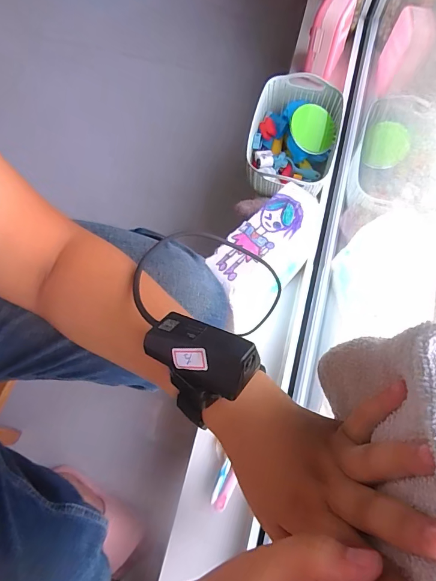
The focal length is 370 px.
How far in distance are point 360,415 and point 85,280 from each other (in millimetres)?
218

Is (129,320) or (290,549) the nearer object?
(290,549)

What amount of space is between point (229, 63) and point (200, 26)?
0.472ft

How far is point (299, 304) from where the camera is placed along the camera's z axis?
2.394ft

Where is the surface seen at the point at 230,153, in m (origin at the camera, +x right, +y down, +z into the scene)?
(0.048, -0.461, 1.303)

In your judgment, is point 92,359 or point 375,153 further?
point 375,153

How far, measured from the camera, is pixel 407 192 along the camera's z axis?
0.70 metres

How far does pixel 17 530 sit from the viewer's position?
1.115 ft

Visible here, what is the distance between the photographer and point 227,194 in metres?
1.38

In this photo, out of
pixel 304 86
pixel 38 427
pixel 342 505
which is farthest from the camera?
pixel 38 427

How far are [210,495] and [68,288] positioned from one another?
42.2cm

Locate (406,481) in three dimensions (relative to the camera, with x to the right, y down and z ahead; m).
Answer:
(0.087, 0.089, 0.165)

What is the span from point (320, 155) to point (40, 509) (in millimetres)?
673

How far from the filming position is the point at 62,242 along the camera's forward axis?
302 millimetres

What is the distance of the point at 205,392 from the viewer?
0.23 metres

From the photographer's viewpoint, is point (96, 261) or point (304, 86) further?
point (304, 86)

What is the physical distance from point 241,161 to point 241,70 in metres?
0.26

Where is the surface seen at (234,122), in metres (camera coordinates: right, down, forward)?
(0.057, -0.528, 1.217)

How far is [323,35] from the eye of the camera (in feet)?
2.27

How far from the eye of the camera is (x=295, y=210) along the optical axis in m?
0.49

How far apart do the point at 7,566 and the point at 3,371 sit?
0.19 m

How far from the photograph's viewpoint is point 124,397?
92.1 centimetres

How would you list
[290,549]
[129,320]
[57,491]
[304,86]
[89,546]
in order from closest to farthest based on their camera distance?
1. [290,549]
2. [129,320]
3. [89,546]
4. [57,491]
5. [304,86]
